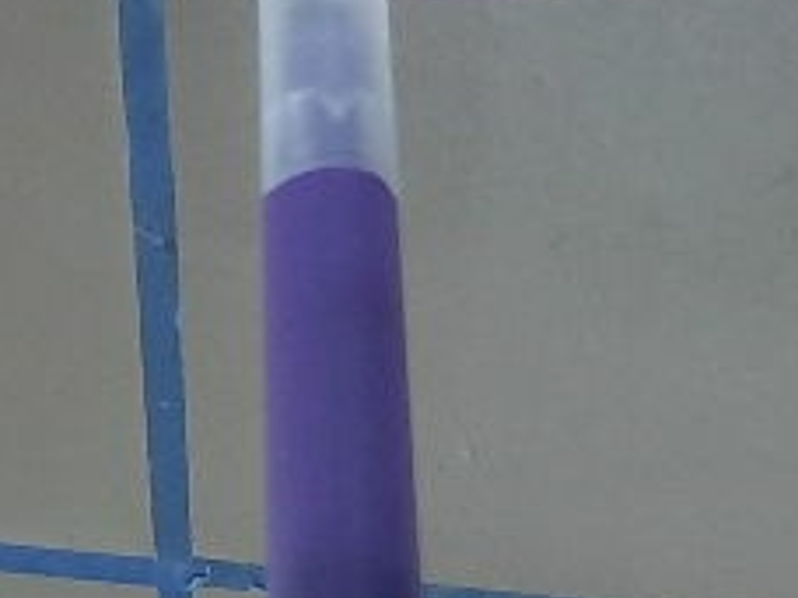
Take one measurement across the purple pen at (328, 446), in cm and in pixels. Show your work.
Actual size ≈ 1.5 cm
Edges: (262, 448), (409, 444)
Apparent size = √((409 − 262)² + (448 − 444)²) = 147 px
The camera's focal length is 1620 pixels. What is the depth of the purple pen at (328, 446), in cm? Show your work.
Depth = focal length × actual size ÷ apparent size = 1620 × 1.5 ÷ 147 = 16.5 cm
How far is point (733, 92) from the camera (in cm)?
31.4
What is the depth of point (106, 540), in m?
0.407
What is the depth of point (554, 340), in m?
0.351
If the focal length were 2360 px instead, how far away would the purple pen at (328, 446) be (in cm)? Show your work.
Depth = focal length × actual size ÷ apparent size = 2360 × 1.5 ÷ 147 = 24.1 cm
